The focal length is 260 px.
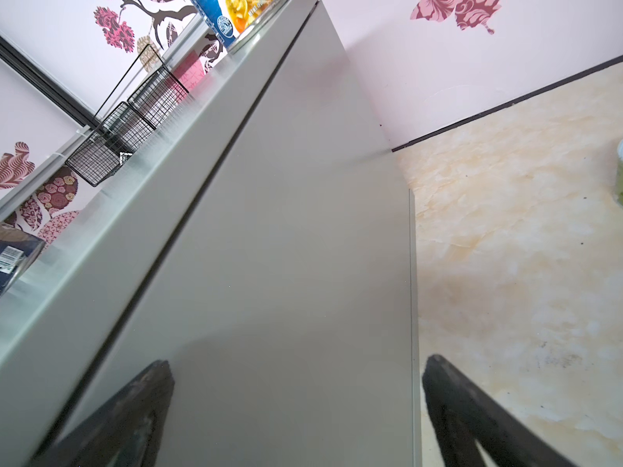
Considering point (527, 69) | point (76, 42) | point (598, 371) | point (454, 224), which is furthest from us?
point (76, 42)

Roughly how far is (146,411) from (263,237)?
0.09m

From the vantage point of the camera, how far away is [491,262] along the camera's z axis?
0.36 m

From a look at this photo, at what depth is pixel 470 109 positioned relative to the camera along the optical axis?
0.55 m

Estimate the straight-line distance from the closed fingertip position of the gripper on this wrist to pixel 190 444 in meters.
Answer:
0.05

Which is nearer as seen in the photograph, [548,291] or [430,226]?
[548,291]

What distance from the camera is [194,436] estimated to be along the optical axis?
0.10m

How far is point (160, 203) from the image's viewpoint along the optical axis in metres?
0.10

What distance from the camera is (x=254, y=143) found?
0.16m

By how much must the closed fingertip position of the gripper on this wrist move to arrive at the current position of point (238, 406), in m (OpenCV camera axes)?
(-0.026, 0.028, 0.025)

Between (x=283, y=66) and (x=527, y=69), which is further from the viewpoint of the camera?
(x=527, y=69)

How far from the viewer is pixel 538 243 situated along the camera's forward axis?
1.115 ft

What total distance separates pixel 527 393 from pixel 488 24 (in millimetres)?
523

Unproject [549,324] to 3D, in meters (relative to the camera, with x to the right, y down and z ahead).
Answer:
(0.246, 0.088, 0.293)

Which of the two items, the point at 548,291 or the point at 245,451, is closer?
the point at 245,451

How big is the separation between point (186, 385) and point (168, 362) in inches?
0.46

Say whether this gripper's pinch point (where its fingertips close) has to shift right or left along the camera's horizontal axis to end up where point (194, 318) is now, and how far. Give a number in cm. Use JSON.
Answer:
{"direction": "left", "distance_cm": 4.3}

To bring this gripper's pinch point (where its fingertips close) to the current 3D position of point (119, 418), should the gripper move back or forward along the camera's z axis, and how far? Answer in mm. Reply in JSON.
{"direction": "back", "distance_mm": 29}

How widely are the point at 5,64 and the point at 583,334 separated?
1195mm

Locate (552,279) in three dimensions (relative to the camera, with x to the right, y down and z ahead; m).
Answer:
(0.268, 0.047, 0.313)

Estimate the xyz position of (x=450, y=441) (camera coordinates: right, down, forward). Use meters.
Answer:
(0.043, 0.060, 0.087)

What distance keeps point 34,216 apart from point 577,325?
101.4cm

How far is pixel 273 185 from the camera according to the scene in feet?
0.54

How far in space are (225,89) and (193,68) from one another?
572 mm

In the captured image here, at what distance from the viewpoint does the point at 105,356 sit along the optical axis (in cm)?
8.2

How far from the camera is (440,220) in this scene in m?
0.43

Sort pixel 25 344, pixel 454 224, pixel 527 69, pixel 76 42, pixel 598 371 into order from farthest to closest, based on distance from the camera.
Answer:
pixel 76 42, pixel 527 69, pixel 454 224, pixel 598 371, pixel 25 344
